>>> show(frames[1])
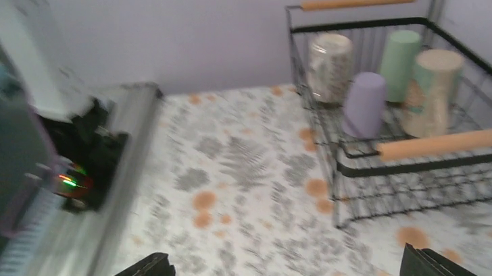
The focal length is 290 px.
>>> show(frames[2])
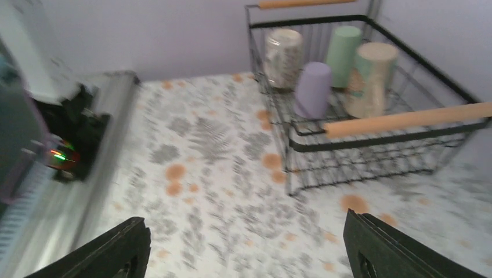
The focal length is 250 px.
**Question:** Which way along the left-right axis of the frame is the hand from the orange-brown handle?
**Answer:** Left.

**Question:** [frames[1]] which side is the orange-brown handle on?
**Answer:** Right.

